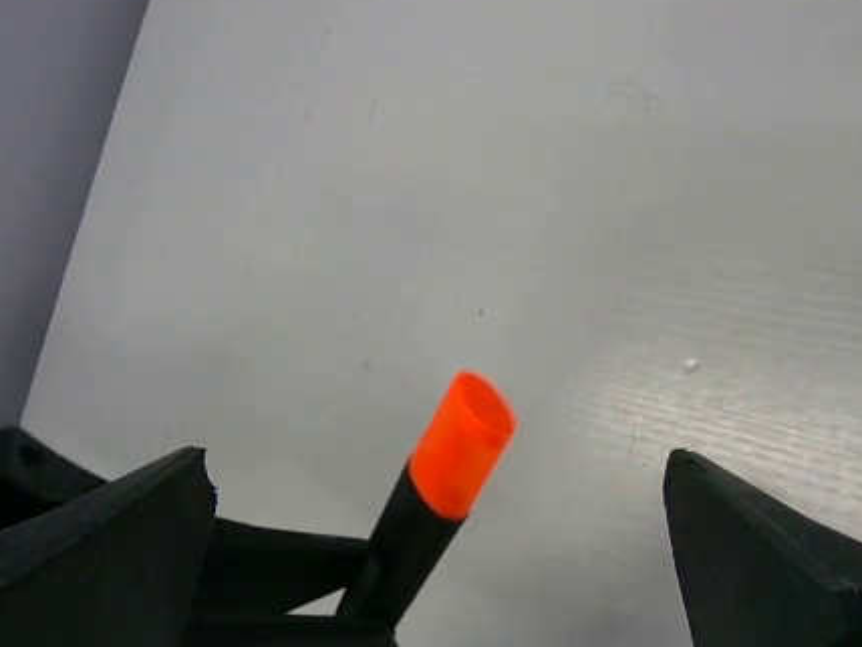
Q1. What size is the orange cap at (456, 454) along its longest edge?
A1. 3.6 cm.

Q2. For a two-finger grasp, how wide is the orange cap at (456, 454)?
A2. 2.1 cm.

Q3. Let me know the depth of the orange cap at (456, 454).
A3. 21.0 cm.

